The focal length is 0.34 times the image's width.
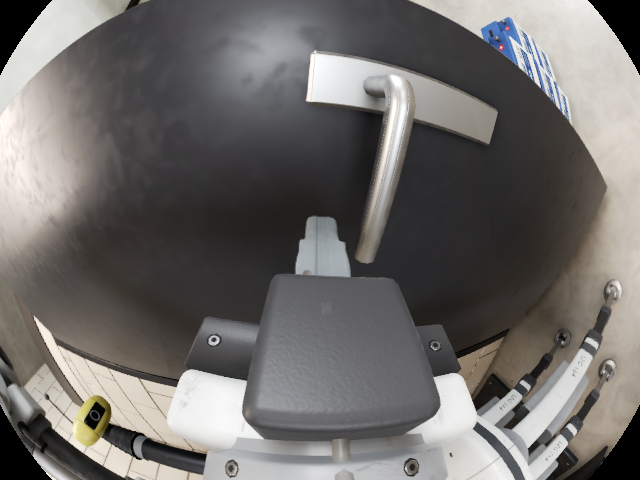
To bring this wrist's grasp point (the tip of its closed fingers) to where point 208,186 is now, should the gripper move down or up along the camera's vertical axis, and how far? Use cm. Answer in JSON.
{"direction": "up", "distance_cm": 3.8}

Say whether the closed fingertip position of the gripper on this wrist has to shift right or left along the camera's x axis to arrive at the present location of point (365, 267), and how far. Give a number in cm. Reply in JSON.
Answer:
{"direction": "right", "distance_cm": 5.7}

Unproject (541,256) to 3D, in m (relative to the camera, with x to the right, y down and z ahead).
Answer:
(0.607, 0.045, 0.371)

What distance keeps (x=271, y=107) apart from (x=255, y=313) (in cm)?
27.1

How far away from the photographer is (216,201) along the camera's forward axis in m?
0.184

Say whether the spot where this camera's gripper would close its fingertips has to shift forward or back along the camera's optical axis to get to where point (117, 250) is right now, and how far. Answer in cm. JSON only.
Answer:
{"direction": "forward", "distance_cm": 2.7}

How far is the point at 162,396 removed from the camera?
1.856 ft

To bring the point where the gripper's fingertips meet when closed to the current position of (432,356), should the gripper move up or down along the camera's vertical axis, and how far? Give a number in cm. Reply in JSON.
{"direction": "down", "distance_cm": 4.5}

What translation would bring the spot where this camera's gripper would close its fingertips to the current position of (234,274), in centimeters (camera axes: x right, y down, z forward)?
(-10.4, 5.2, 7.7)

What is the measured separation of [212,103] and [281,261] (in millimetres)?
176

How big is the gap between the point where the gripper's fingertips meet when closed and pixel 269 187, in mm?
60

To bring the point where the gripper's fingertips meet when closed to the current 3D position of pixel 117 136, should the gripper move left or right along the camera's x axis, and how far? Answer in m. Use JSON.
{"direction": "left", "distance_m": 0.187}

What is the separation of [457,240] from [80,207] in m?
0.505

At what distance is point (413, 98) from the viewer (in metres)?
0.095

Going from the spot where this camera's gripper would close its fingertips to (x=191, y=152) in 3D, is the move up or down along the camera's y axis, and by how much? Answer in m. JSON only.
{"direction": "up", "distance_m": 0.064}

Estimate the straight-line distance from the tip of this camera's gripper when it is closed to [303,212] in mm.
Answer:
44

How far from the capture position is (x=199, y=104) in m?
0.128

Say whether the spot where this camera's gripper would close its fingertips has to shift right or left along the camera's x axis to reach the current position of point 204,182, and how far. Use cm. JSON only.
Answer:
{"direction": "left", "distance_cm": 10.4}

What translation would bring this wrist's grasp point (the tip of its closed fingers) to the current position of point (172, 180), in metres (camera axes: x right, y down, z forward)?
(-0.136, -0.044, -0.006)

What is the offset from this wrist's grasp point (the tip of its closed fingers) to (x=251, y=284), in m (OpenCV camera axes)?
(-0.087, 0.066, 0.092)
